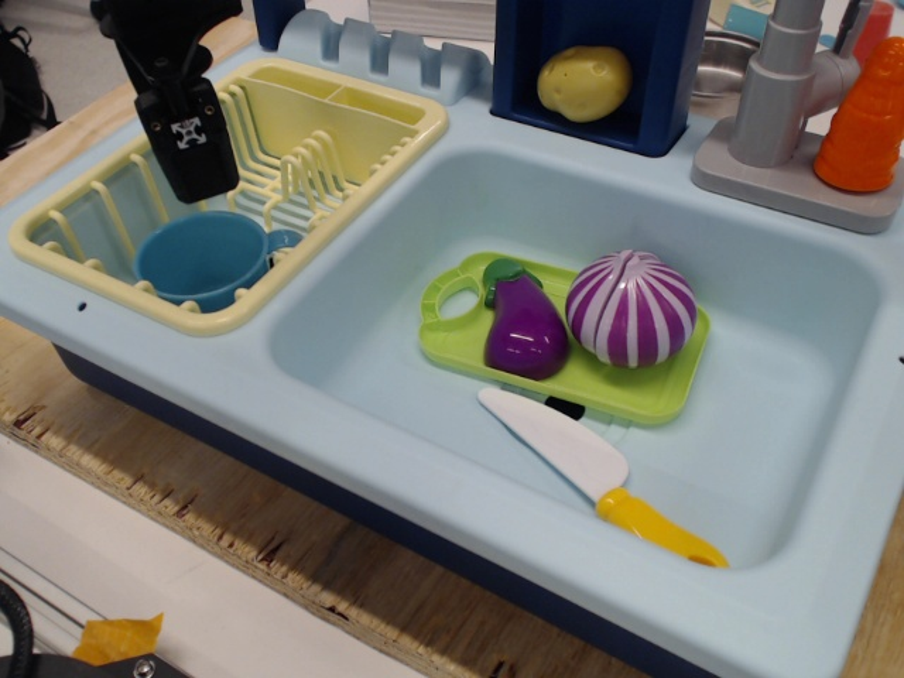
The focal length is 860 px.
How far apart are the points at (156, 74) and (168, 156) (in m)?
0.036
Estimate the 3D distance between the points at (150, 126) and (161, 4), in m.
0.045
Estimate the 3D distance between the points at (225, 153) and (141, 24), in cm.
5.3
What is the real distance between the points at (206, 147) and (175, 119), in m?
0.029
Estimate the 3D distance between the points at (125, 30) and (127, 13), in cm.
0.6
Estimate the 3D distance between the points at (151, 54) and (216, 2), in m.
0.034
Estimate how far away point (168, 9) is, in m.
0.314
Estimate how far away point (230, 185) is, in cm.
35.1
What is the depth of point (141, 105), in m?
0.310
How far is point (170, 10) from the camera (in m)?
0.315
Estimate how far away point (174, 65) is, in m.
0.297
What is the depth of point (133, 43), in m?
0.312
